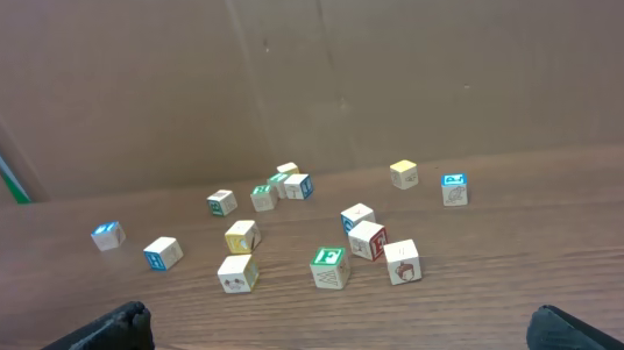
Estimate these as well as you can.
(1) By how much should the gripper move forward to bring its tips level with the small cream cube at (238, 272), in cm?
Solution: 25.2 cm
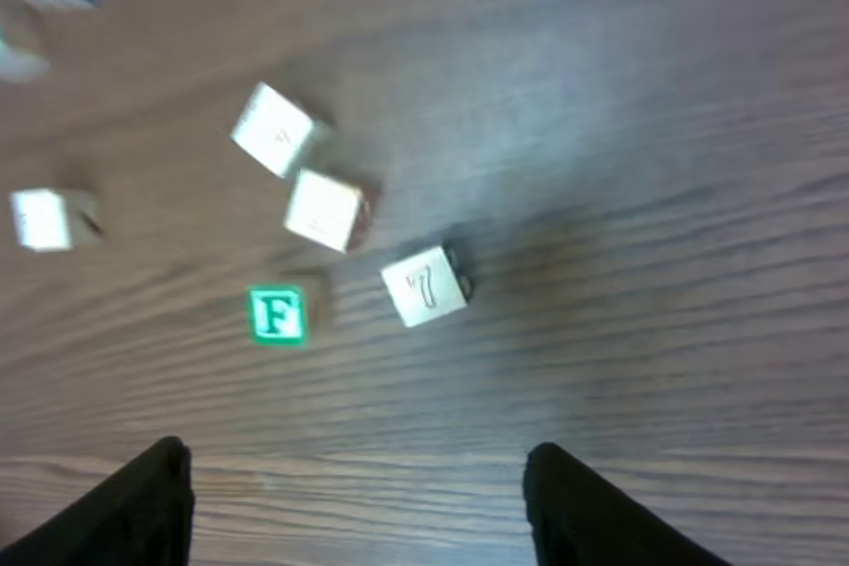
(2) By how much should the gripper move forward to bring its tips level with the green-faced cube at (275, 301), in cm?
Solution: 15.0 cm
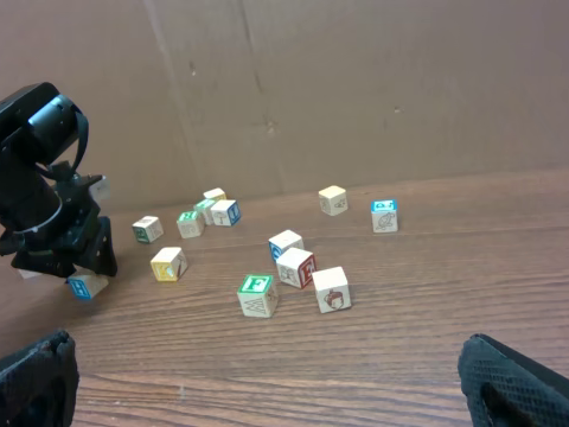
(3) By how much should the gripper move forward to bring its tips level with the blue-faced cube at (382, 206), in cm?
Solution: 36.7 cm
